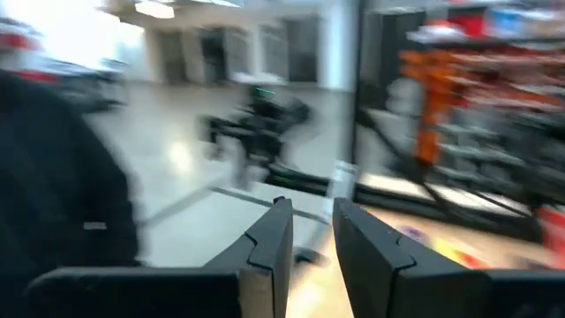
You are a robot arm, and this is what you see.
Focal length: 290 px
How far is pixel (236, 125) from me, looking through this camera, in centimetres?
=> 68.6 centimetres.
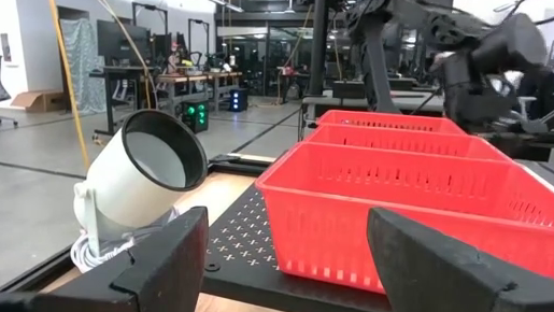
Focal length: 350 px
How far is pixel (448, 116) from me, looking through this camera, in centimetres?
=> 53.4 centimetres.
